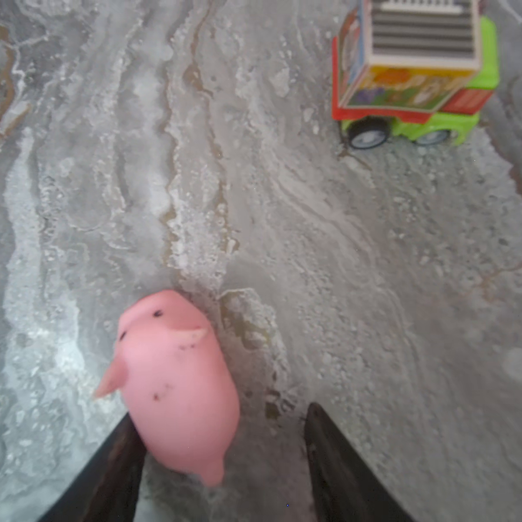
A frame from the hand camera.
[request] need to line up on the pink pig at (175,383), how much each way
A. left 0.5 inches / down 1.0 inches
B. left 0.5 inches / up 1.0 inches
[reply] B. left 0.5 inches / up 1.0 inches
